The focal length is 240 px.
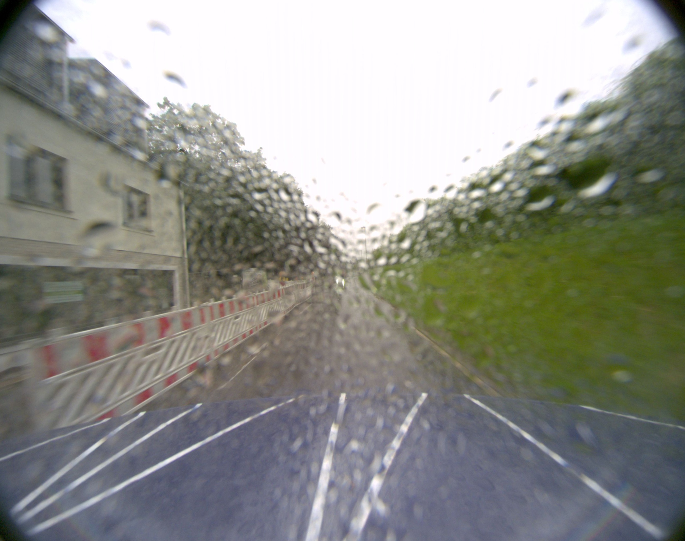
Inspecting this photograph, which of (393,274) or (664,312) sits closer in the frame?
(664,312)

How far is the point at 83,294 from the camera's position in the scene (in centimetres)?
627

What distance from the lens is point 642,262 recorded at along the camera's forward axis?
3343 millimetres

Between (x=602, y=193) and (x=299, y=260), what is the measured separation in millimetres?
32036

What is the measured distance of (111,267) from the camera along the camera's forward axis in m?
6.95

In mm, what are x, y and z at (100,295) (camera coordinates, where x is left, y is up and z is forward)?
(9504, -881, 9384)

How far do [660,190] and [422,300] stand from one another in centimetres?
561

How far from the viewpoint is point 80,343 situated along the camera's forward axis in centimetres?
603

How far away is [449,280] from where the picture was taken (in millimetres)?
8220

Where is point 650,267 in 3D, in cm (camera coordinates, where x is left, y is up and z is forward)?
(-408, 7, 321)

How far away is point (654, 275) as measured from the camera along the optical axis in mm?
3087

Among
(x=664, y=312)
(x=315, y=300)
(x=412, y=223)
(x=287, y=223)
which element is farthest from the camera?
(x=287, y=223)

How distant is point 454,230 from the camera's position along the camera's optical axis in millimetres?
12292

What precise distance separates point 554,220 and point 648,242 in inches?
145

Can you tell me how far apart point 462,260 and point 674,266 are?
20.3 ft

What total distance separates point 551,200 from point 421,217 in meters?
10.7

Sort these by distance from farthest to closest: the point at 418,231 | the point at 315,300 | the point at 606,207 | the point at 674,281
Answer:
the point at 418,231 → the point at 315,300 → the point at 606,207 → the point at 674,281

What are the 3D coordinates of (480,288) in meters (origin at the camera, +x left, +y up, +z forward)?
(-3.56, -0.38, 6.27)

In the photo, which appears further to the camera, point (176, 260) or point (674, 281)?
point (176, 260)

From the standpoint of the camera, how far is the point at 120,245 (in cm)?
730

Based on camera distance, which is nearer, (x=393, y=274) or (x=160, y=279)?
(x=160, y=279)

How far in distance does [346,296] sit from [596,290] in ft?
42.8

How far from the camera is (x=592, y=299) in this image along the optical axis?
11.2 feet
